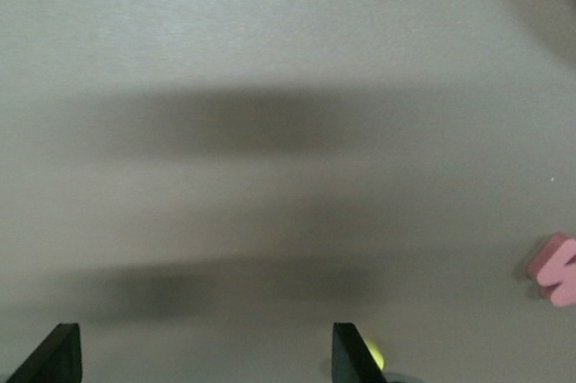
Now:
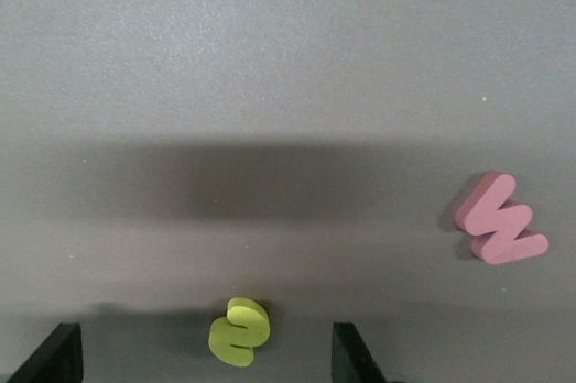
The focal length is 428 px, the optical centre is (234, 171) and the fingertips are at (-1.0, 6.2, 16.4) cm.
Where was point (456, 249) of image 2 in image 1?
[527, 292]
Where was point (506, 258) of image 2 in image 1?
[569, 301]
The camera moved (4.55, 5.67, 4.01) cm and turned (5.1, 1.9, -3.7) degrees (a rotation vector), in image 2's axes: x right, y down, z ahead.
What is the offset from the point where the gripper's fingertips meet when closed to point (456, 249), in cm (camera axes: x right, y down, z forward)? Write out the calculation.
Same point in image 1: (527, 292)
Lens distortion: small
Without the rotation = (527, 292) rotated by (-5.1, -1.9, 3.7) degrees = (506, 350)
Parallax in y = 350 - 249 = 101 px
Pixels from centre = 350 - 171 = 179 px
Depth = (focal length * move down - pixels from centre * move ahead) / parallax = (428 * 5.67 - 179 * 4.01) / 101 = (2426.76 - 717.79) / 101 = 1708.97 / 101 = 16.9 cm
Right of the camera = (x - centre x) * depth / focal length = (456 - 234) * 16.9 / 428 = 8.8 cm
Down from the camera = (y - centre y) * depth / focal length = (249 - 171) * 16.9 / 428 = 3.1 cm
From the fingertips = (right, down, depth) - fingertips = (8.8, 3.1, 16.9) - (-1.0, 6.2, 16.4) = (9.8, -3.1, 0.5) cm
If I closed now, would that point be between the fingertips? no
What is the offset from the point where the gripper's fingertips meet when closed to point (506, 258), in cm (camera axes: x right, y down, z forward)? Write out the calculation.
Same point in image 1: (569, 301)
Lens distortion: small
Without the rotation = (569, 301) rotated by (-5.1, -1.9, 3.7) degrees = (547, 361)
Parallax in y = 361 - 258 = 103 px
Pixels from centre = 361 - 171 = 190 px
Depth = (focal length * move down - pixels from centre * move ahead) / parallax = (428 * 5.67 - 190 * 4.01) / 103 = (2426.76 - 761.9) / 103 = 1664.86 / 103 = 16.2 cm
Right of the camera = (x - centre x) * depth / focal length = (506 - 234) * 16.2 / 428 = 10.3 cm
Down from the camera = (y - centre y) * depth / focal length = (258 - 171) * 16.2 / 428 = 3.3 cm
From the fingertips = (right, down, depth) - fingertips = (10.3, 3.3, 16.2) - (-1.0, 6.2, 16.4) = (11.3, -2.9, -0.2) cm
If I closed now, would that point be between the fingertips? no
